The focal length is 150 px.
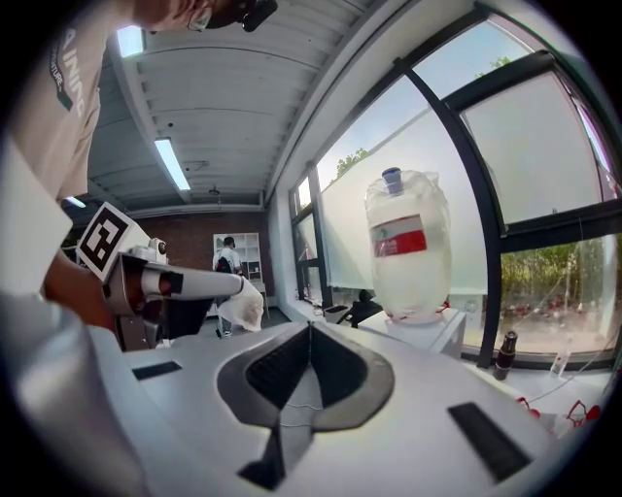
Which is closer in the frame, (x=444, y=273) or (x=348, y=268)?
(x=444, y=273)

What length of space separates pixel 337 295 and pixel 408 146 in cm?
173.7

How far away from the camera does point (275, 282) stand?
3.24m

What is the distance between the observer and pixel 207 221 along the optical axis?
9.948ft

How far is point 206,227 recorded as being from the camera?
9.901ft

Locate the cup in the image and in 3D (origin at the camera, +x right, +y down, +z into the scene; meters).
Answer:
(392, 179), at (0.239, -0.219, 0.386)

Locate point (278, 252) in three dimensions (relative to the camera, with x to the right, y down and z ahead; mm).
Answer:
(-683, 33, 2849)

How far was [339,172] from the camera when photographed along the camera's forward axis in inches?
62.94

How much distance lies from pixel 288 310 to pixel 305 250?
3.728ft

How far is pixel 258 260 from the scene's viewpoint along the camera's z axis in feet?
10.76

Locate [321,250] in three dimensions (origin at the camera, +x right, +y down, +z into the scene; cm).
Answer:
(11.0, -0.3, 195.5)

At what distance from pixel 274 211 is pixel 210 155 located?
5.088 ft

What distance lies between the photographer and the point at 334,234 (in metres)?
1.78

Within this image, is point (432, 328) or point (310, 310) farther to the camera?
point (310, 310)

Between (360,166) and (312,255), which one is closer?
(360,166)

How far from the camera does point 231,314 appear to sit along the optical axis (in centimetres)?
16.2

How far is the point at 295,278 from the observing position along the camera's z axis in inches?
107.71

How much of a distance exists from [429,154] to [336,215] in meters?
1.13
